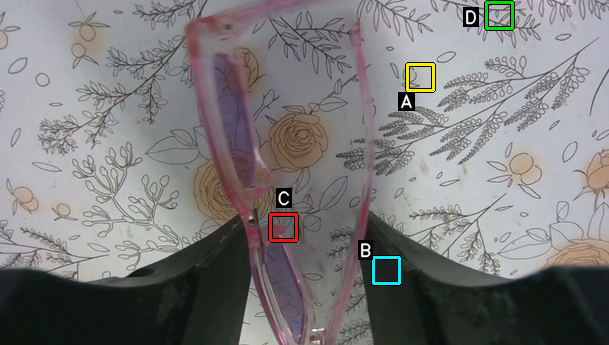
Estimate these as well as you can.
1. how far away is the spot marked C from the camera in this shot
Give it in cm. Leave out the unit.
15.7
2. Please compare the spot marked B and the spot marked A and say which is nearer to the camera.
spot marked B
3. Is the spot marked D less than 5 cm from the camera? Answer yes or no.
no
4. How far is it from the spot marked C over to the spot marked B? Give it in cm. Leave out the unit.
7.2
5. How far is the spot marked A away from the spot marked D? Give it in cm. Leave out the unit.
3.9
